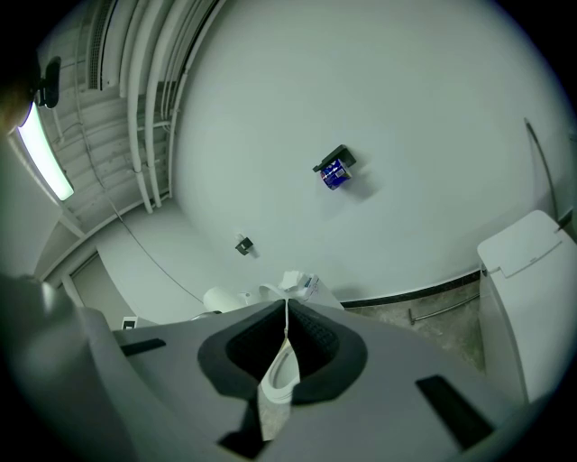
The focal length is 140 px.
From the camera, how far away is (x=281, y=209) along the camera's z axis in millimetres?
937

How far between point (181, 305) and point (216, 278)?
2.223ft

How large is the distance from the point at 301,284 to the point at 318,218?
1.325 feet

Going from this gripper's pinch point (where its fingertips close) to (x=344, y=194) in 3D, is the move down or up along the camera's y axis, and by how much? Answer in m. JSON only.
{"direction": "up", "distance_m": 0.249}

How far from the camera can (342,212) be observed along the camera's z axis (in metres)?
0.73

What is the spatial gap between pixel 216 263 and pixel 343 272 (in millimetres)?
1994

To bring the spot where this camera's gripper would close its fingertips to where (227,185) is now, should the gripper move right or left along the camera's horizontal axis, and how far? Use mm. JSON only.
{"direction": "left", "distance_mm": 516}

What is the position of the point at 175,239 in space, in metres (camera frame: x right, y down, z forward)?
(-1.801, 0.119, 1.808)

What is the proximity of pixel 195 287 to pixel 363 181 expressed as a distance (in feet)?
7.79

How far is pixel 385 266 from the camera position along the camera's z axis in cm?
74.5

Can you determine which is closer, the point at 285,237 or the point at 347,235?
the point at 347,235

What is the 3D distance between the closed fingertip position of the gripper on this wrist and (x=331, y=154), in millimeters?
593

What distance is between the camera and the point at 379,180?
21.45 inches

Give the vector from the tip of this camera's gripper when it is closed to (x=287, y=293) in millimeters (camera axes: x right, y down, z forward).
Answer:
(2, 262, 555)

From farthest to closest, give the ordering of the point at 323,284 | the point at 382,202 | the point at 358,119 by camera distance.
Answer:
the point at 323,284 → the point at 382,202 → the point at 358,119

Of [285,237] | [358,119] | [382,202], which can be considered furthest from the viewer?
[285,237]

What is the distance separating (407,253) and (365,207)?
1.215 ft

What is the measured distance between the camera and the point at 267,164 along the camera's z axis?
801 mm

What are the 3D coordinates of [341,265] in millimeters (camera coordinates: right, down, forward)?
(380, 241, 925)

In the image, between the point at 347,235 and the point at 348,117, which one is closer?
the point at 348,117

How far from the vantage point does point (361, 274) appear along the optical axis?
0.87 meters

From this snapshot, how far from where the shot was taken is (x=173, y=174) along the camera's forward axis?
5.055ft

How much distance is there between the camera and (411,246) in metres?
0.60

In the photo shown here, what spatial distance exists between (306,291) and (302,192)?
0.55 metres

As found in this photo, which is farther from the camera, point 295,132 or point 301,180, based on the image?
point 301,180

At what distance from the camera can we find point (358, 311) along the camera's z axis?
96.1 cm

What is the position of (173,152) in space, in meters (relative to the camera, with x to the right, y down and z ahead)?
(-1.472, -1.018, 1.292)
